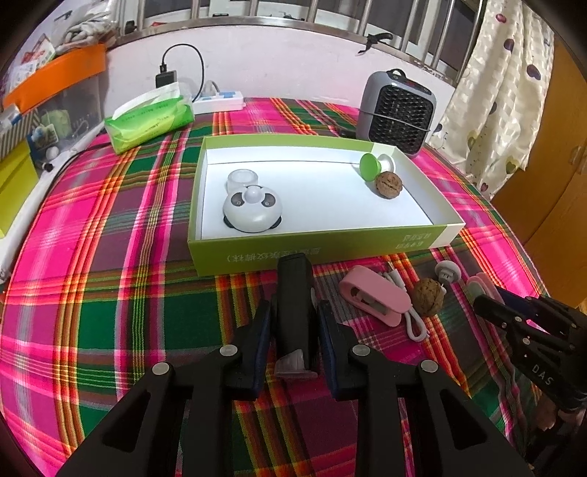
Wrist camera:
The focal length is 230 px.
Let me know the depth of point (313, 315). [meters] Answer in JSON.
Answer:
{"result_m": 0.112}
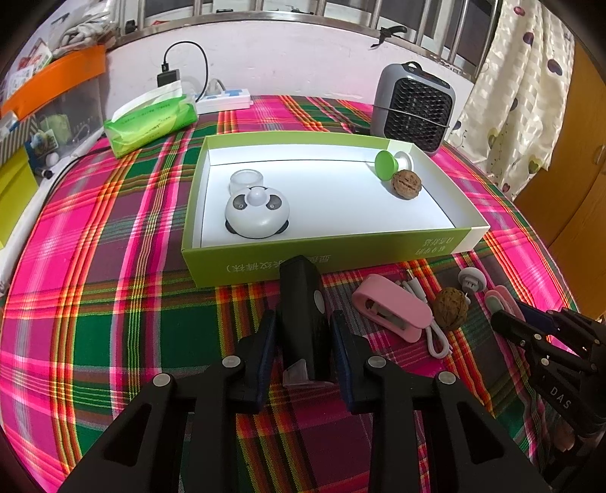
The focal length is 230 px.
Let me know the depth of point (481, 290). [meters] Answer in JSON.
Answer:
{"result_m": 0.144}
